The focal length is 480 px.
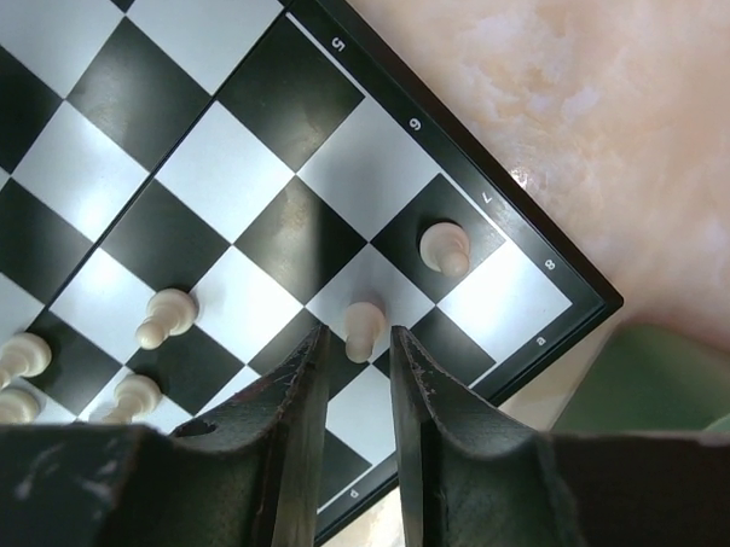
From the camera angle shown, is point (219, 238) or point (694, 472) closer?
point (694, 472)

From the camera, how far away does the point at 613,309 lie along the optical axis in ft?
0.523

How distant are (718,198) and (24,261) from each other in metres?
0.238

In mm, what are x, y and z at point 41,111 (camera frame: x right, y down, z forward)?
(-97, -49, 142)

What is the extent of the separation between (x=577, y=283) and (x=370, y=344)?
0.236 ft

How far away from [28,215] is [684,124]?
218mm

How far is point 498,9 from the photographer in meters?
0.145

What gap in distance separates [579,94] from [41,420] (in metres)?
0.226

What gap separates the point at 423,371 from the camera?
0.103 m

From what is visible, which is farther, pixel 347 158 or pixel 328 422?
pixel 328 422

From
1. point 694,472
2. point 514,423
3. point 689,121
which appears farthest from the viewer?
point 689,121

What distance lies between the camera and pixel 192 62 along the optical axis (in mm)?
137

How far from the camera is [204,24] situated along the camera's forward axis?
0.440ft

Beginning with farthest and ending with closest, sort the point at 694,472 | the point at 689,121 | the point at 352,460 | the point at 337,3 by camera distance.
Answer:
the point at 352,460 → the point at 689,121 → the point at 337,3 → the point at 694,472

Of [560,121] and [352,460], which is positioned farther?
[352,460]

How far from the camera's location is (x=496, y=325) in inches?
6.38

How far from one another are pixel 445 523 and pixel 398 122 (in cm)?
11.2

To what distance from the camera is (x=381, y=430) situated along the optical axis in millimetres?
177

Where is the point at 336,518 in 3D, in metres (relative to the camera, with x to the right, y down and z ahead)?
(-0.012, 0.100, 0.193)

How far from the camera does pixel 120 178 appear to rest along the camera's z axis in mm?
149

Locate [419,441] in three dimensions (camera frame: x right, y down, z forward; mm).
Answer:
(9, 28, 79)

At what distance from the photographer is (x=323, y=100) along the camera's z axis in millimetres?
140
